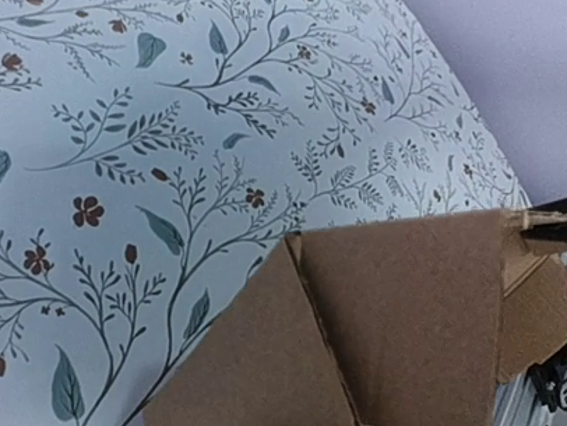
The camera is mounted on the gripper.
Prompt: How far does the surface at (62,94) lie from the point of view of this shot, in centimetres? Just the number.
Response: 22.7

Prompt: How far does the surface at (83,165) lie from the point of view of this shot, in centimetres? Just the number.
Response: 22.0

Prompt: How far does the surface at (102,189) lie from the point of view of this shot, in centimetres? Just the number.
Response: 22.3

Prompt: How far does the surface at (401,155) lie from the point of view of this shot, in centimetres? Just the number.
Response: 41.8

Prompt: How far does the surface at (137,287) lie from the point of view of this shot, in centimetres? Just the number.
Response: 21.6

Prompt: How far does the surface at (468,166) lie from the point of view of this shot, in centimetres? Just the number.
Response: 50.6

